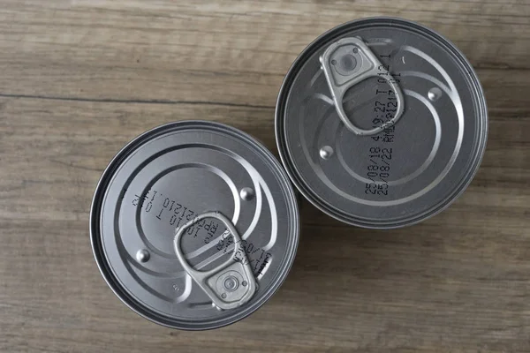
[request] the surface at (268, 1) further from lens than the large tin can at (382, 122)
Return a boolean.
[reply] True
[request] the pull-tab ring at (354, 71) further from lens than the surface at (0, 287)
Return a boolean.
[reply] False
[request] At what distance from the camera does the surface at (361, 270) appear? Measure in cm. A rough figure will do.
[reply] 30 cm
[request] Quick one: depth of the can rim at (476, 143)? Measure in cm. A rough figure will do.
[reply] 26 cm
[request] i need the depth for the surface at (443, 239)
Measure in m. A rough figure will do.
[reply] 0.30 m
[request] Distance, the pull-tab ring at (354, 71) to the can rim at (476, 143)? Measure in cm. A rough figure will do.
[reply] 5 cm
